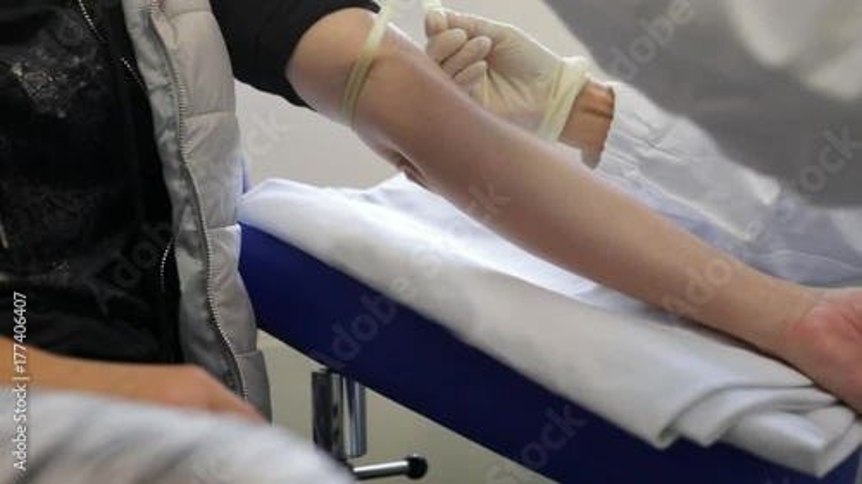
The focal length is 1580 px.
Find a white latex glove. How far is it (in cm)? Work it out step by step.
Position in the image: (505, 71)
Edge pixels: (426, 23), (571, 109)
Size in the image = √((571 - 426)² + (109 - 23)²) = 169 px
Actual size ≈ 13.0 cm
Depth = focal length · actual size / size in the image = 1580 · 13.0 / 169 = 121.5 cm
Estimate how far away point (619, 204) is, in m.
1.01
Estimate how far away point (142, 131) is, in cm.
104.5
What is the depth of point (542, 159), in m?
1.02
